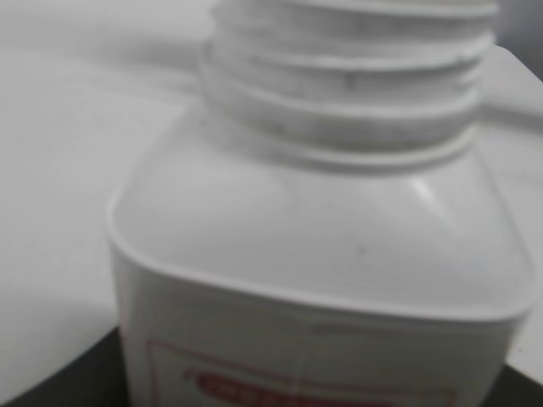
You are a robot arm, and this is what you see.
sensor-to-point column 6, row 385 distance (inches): 5
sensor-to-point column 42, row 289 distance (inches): 6
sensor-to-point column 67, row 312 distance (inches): 6
